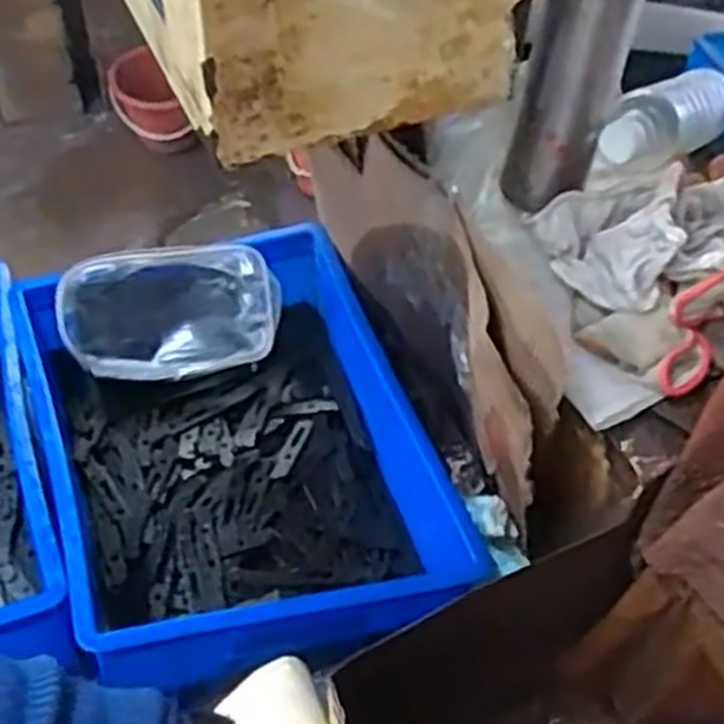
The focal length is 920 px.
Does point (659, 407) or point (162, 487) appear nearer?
point (659, 407)

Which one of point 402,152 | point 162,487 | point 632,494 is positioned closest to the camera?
point 632,494

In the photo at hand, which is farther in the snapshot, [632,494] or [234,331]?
[234,331]

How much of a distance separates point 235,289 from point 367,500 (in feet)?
0.763

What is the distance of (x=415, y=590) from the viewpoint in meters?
0.659

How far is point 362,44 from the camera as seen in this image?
20.79 inches

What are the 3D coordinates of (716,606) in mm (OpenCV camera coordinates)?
(196, 136, 493)

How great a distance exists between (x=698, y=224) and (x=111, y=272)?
510mm

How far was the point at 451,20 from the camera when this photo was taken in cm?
53.6

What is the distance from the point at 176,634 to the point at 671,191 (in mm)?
437

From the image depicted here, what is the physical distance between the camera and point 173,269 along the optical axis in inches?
34.15

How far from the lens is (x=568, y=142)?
702mm

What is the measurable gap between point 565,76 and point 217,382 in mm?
430

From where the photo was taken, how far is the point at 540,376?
23.21 inches

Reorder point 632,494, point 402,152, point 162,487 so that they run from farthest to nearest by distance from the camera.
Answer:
point 162,487 → point 402,152 → point 632,494

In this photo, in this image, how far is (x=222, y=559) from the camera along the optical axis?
76.7 centimetres

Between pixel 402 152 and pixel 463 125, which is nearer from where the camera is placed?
pixel 463 125

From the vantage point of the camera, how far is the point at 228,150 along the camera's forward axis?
0.543 meters

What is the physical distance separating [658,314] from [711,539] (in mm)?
171

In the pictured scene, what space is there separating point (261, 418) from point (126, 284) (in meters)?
0.172

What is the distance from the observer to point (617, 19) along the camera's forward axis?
2.089 ft

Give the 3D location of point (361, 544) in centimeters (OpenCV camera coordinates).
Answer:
(0.0, 15.9, 78.8)

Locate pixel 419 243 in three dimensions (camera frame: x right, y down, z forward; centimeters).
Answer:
(4.5, -9.0, 73.1)
